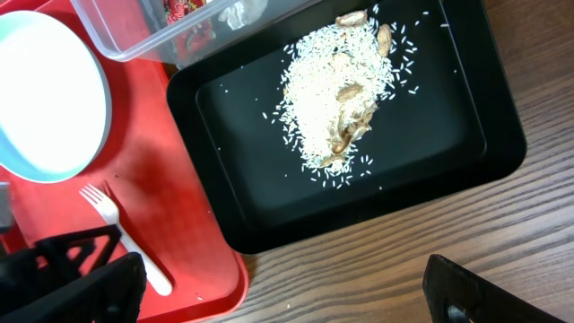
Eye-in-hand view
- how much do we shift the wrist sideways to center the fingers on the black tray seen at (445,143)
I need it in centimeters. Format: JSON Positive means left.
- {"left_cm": -14.8}
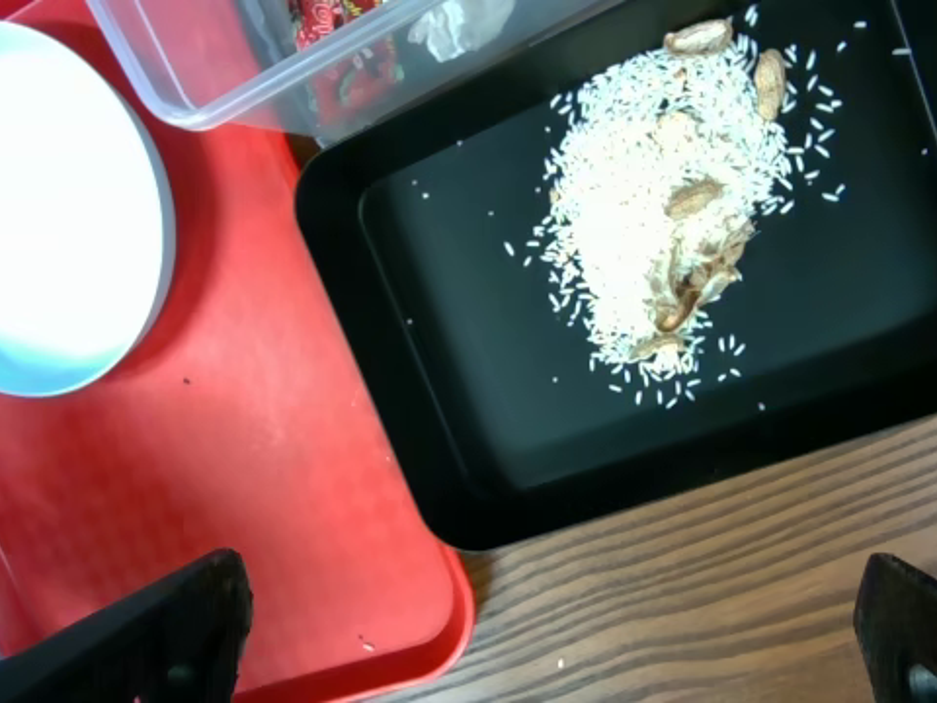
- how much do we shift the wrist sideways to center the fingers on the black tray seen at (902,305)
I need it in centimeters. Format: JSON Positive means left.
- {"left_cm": -14.8}
